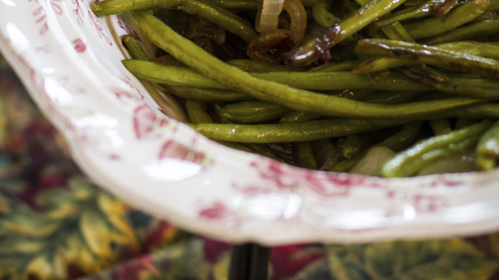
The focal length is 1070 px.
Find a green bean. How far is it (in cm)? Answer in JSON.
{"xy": [283, 90], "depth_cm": 35.2}
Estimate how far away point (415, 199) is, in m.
0.303
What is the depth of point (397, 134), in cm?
36.8
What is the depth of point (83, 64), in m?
0.338
